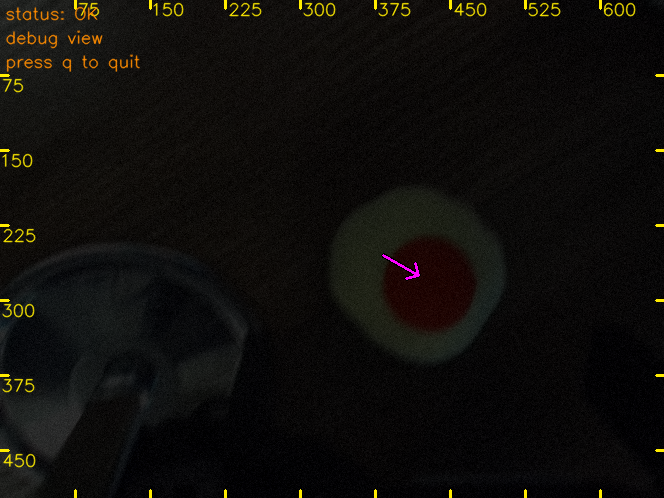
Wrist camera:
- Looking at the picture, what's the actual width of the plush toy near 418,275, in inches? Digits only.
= 2.3
